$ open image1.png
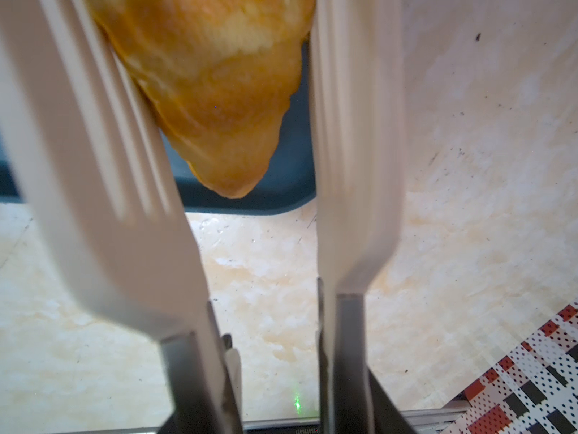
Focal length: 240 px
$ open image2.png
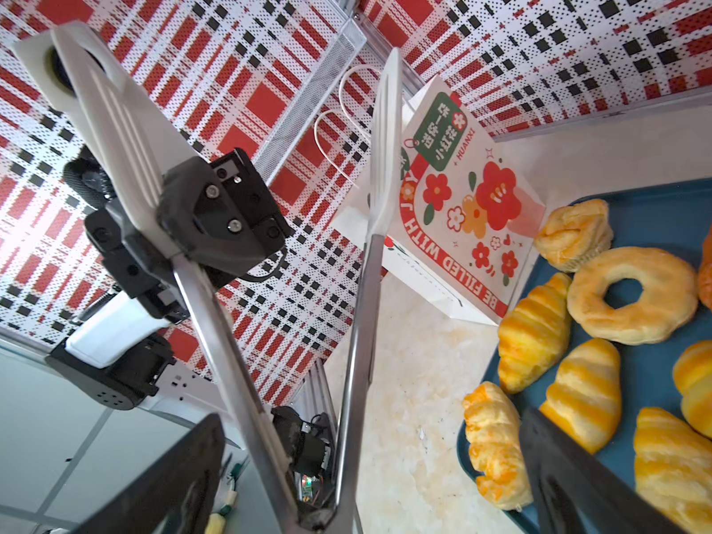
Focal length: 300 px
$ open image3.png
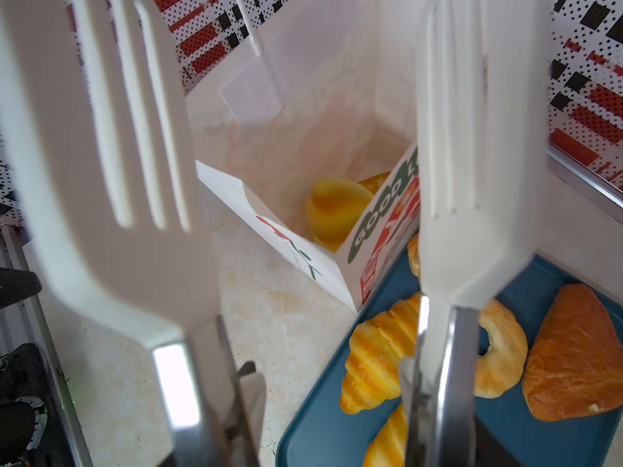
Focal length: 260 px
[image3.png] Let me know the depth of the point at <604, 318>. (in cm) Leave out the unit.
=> 25.4
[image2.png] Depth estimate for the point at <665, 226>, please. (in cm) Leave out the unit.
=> 31.3
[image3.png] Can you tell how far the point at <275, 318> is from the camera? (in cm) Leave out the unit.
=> 36.5
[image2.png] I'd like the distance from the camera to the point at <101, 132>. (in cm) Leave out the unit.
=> 13.7
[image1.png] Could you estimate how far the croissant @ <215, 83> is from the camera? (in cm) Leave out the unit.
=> 6.6
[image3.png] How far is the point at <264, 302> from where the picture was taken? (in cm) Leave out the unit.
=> 37.4
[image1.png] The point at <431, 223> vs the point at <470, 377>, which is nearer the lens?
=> point at <431, 223>
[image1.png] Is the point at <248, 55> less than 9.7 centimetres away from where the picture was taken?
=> yes
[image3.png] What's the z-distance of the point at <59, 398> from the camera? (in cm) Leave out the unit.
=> 38.7
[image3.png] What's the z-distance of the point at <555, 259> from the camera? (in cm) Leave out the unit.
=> 31.5
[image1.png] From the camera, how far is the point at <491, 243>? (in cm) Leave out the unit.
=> 19.7
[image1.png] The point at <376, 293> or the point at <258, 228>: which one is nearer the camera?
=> point at <258, 228>
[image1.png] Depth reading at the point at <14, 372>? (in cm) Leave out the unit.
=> 14.8
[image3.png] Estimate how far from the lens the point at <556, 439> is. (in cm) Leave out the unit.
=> 26.0
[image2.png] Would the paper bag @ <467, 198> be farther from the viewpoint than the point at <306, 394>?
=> no
